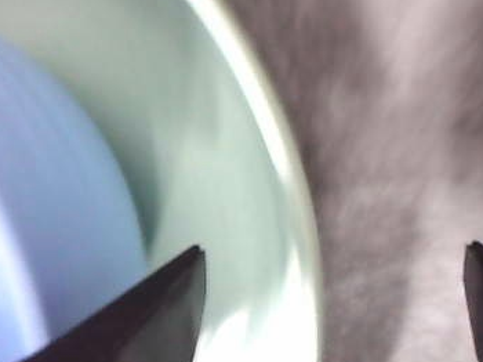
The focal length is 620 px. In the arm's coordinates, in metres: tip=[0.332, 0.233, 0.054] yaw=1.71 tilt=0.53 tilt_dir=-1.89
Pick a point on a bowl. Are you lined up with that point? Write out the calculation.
Bowl: pixel (11, 224)
Where the gripper would land: (382, 232)
Offset right in the image ≈ -0.045 m
Offset up in the image ≈ 0.012 m
Image right, in the arm's axes = (cos(yaw), sin(yaw)) = (cos(1.71), sin(1.71)) = (-0.139, 0.990)
Image up, in the arm's axes = (-sin(yaw), cos(yaw)) = (-0.990, -0.139)
Move = offset right × image right + offset up × image up = -0.045 × (-0.139, 0.990) + 0.012 × (-0.990, -0.139) = (-0.006, -0.046) m
Goal = tip + move = (0.332, 0.233) + (-0.006, -0.046) = (0.326, 0.187) m
Distance to move = √((-0.006)² + (-0.046)²) = 0.046 m
Lined up (within 0.02 m)? 0.046 ≥ 0.02, so no
